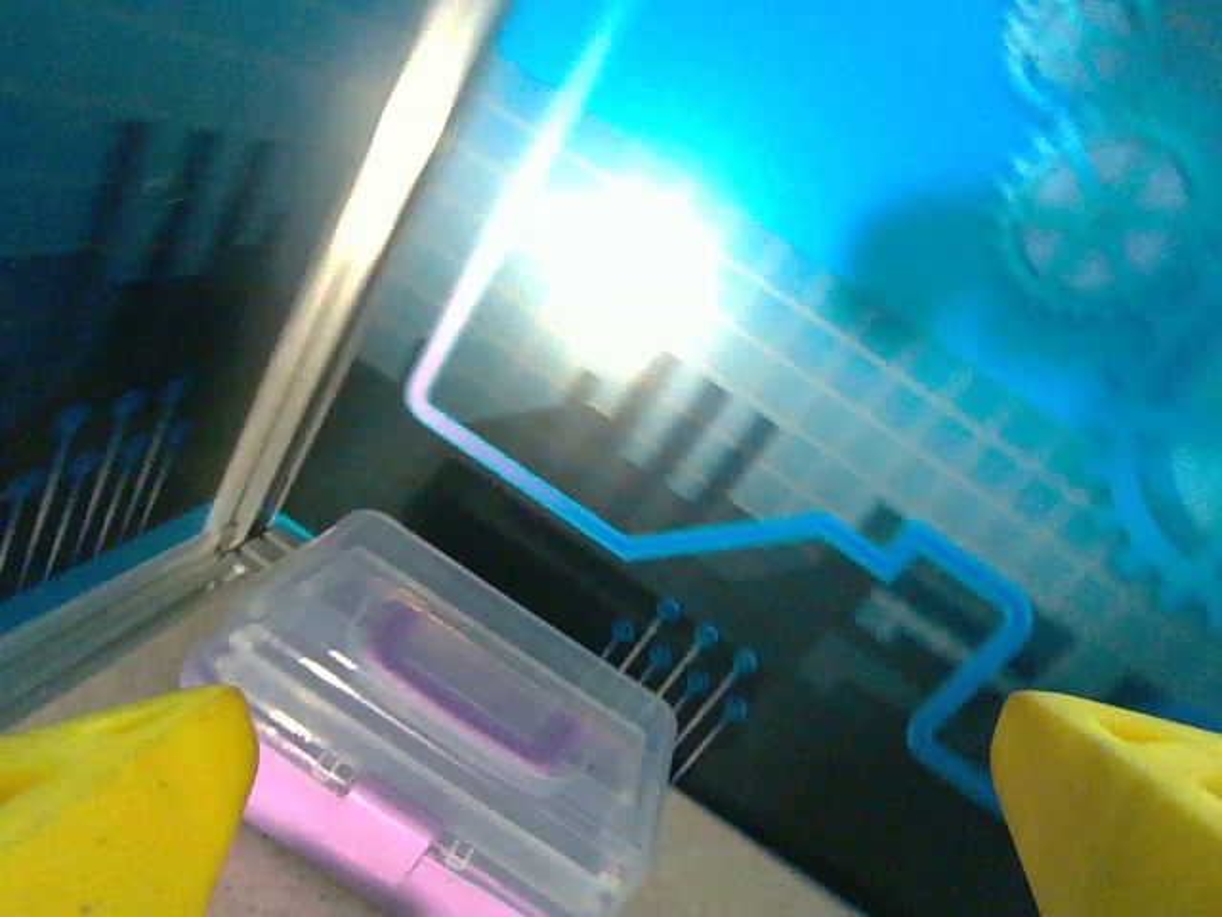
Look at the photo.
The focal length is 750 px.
Q1. Compute the position of the purple handle relative to the camera in centimetres. Axis convention: x right, y down, z forward.
A1. (-3.8, 15.9, 39.9)

Q2. Hey, could you tell me where the lid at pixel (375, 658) sits relative to the gripper camera? Give me x, y, z in centimetres, with the axes defined as x right, y down, z forward.
A2. (-12.3, 10.4, 38.6)

